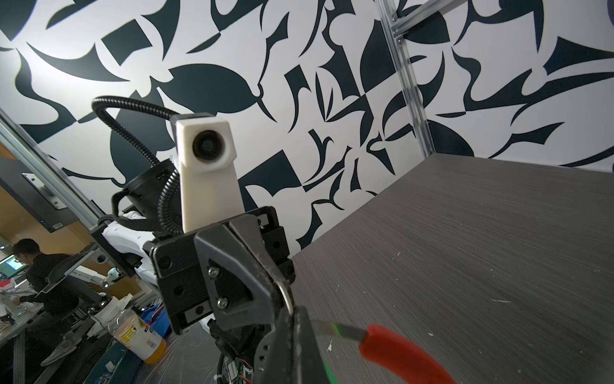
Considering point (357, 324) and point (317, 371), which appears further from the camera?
point (357, 324)

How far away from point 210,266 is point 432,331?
38.7 centimetres

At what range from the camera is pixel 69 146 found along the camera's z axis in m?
0.561

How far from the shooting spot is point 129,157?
599 millimetres

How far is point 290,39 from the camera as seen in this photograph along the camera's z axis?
62.7 centimetres

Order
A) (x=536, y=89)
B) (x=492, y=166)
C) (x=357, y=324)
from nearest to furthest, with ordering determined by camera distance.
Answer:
1. (x=357, y=324)
2. (x=536, y=89)
3. (x=492, y=166)

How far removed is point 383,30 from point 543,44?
0.394 m

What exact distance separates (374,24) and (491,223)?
2.040ft

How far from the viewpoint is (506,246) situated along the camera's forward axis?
394 millimetres

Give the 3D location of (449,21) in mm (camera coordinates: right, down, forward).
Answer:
(395, -406, 540)

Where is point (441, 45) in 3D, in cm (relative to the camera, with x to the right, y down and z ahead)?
(40.6, -38.1, 58.7)

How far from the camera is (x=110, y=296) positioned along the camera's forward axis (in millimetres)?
1072

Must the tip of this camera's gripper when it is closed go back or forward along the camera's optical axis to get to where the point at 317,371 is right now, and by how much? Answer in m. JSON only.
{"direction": "back", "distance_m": 0.032}

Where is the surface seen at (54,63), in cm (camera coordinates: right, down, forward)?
(-57.3, -29.6, 51.7)

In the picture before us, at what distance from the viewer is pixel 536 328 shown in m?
0.292

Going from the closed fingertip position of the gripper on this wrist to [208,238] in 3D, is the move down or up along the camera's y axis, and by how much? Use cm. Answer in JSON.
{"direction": "up", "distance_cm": 2.3}

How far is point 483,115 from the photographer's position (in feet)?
1.916

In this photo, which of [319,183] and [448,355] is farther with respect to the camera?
[319,183]

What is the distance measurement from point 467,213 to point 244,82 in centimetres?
65.7

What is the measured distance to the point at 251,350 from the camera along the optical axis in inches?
16.72

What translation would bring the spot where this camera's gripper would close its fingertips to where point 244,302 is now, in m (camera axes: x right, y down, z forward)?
(-0.030, 0.015, 0.044)

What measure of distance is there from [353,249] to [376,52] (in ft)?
1.943

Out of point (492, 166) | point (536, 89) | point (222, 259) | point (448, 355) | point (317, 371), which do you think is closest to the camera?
point (317, 371)

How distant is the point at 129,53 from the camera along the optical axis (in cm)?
54.5

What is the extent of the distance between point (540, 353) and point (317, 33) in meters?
0.775

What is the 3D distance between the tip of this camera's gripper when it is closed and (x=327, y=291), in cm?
47.0
